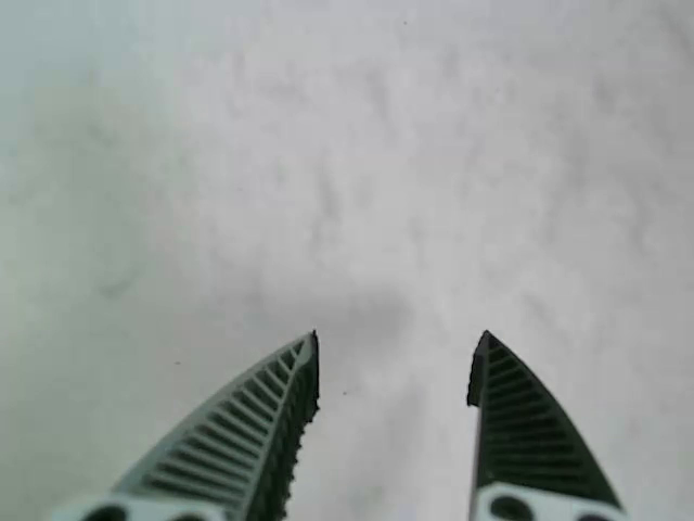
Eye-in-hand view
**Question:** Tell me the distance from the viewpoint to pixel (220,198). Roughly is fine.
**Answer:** 159 millimeters

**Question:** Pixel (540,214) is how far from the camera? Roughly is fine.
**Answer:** 144 millimeters

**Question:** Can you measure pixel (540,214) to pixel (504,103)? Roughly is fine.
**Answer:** 35 millimeters

